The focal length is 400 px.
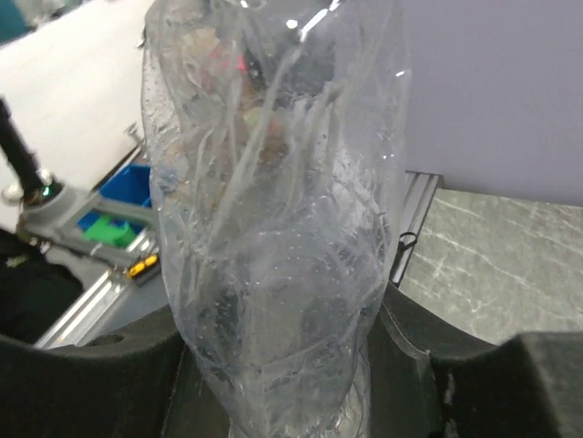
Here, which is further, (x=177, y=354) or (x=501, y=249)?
(x=501, y=249)

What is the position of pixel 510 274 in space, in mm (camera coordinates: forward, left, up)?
(603, -347, -87)

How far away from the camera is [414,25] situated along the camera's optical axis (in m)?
0.619

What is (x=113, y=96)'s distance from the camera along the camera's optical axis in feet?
8.542

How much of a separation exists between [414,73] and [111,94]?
7.920 ft

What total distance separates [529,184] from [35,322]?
41.70 inches

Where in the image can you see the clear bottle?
[275,182]

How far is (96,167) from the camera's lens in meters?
2.558

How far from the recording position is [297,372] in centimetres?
8.6

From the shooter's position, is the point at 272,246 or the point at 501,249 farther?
the point at 501,249

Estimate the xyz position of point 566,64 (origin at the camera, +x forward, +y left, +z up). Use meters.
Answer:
(0.550, -0.404, 0.228)

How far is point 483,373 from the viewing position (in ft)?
0.135

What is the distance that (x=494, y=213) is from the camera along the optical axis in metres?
0.698

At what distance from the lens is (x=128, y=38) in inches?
104.70

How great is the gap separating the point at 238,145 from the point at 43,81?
259.9 centimetres

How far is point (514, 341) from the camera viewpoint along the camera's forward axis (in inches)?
1.38

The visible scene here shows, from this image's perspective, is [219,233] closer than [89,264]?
Yes

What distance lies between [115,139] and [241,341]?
9.450 feet
